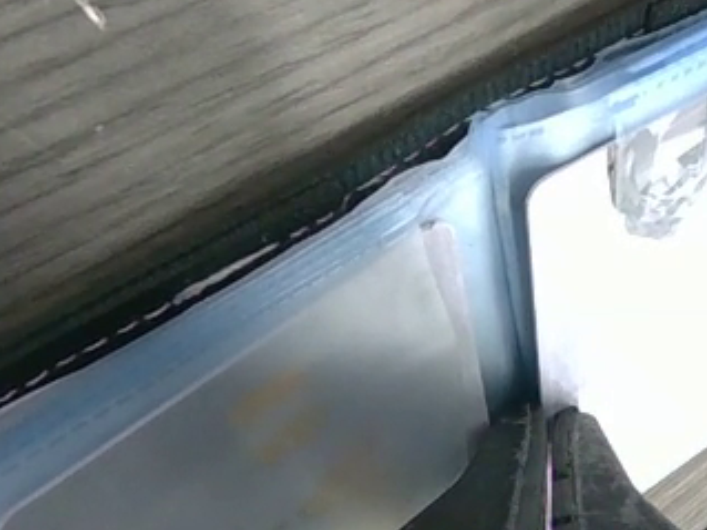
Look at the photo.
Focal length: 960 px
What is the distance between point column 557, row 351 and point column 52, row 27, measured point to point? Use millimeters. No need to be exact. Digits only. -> 76
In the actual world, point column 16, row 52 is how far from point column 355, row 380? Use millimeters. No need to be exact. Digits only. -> 52
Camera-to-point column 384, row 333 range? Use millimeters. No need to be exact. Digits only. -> 116
